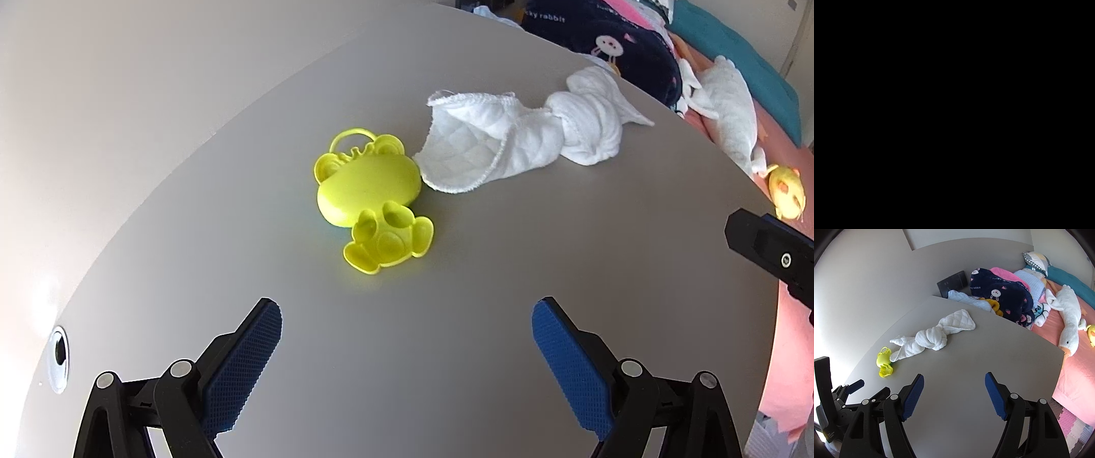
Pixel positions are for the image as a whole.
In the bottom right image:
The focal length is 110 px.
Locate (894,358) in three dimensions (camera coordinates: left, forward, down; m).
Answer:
(0.135, 0.219, 0.026)

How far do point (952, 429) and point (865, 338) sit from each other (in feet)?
1.325

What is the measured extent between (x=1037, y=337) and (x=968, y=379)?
0.566ft

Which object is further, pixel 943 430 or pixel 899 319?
pixel 899 319

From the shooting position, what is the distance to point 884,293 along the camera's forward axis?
28.1cm

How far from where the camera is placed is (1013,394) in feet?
0.242

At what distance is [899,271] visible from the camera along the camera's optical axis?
273 mm

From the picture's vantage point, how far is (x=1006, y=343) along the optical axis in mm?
198

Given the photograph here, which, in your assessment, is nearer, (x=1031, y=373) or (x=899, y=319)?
(x=1031, y=373)

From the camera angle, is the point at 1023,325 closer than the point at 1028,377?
No

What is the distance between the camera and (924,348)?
22.7cm

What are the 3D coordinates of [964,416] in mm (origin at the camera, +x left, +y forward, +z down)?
(-16, 143, 108)

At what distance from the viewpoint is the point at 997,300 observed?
371mm

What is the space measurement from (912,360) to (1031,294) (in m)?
0.696

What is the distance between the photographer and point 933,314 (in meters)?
0.322

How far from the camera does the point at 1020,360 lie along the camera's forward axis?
0.169 metres

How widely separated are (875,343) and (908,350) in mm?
237

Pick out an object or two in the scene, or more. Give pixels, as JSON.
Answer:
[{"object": "white goose plush", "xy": [1067, 320]}, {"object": "pink bed", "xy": [1074, 375]}]
